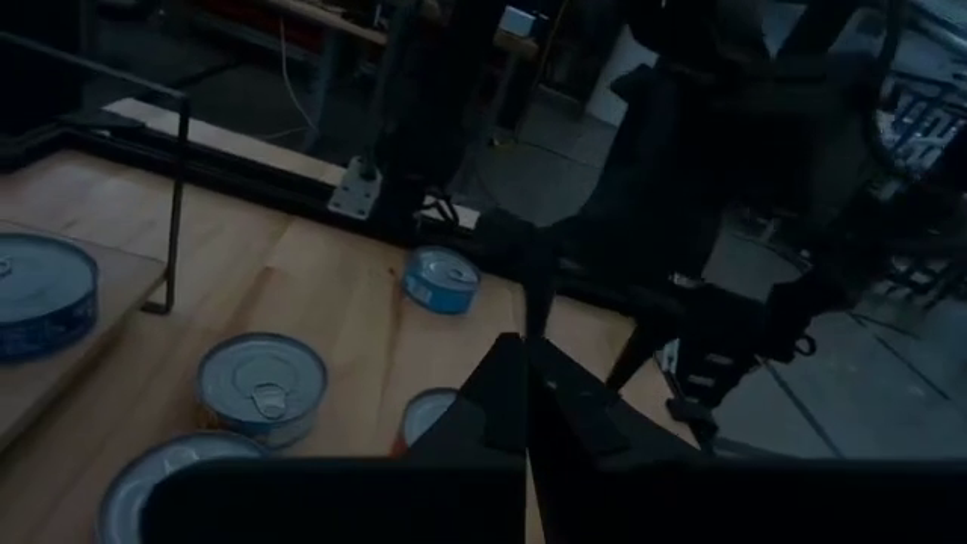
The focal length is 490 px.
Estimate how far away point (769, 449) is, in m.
2.048
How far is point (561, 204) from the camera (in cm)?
356.5
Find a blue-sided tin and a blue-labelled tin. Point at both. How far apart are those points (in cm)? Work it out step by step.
Blue-sided tin: at (49, 271), depth ≈ 29.2 cm
Blue-labelled tin: at (441, 278), depth ≈ 53.2 cm
Offset in the image plane ≈ 21.5 cm
Depth offset = 53.2 - 29.2 = 24.0 cm
Distance = sqrt(offset in the image plane^2 + depth offset^2) = sqrt(21.5^2 + 24.0^2) = 32.2 cm
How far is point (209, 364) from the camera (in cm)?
33.2
